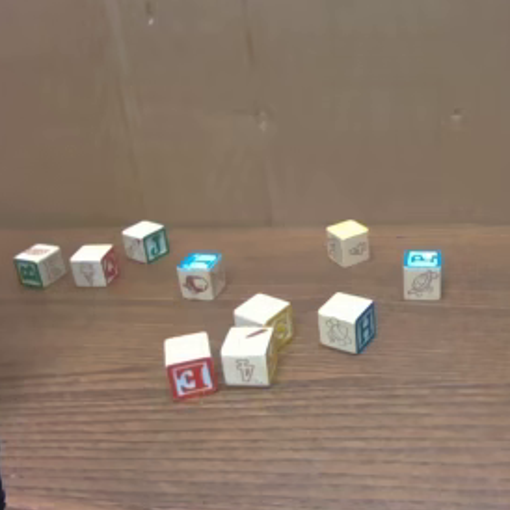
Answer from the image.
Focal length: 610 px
1. Would a gripper nudging the hammer-print cube near (92, 261) straight to the image's closest side edge push it left or right?
(A) left
(B) right
A
2. For a viewer looking at a mirror reflection of this photo, which item sits on the left-hand side, the white cube near (250, 354) or the pale wooden cube near (348, 309)?
(A) the white cube
(B) the pale wooden cube
B
3. If a push sent the hammer-print cube near (92, 261) sliding away from the white cube near (250, 354), which direction would it head from the camera's viewpoint, right or left?
(A) left
(B) right
A
4. Turning the camera which way, right or left, would succeed in moving the pale wooden cube near (348, 309) toward the centre of the frame?
(A) left
(B) right
B
